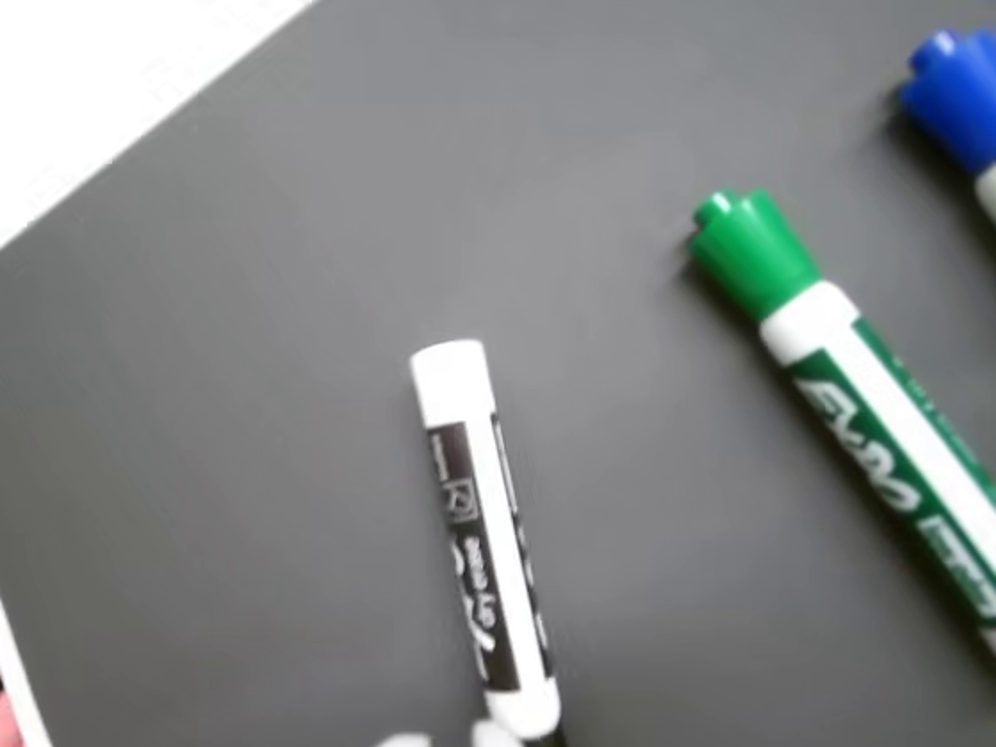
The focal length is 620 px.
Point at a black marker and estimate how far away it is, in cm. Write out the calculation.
Position in the image: (483, 539)
Edge pixels: (461, 593), (531, 577)
Apparent span = sqrt((531 - 461)^2 + (593 - 577)^2) = 72 px
Physical span ≈ 1.7 cm
Distance from the camera = focal length * physical span / apparent span = 620 * 1.7 / 72 = 14.6 cm
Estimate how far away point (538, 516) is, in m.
0.159
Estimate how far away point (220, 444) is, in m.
0.190
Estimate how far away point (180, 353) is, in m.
0.198
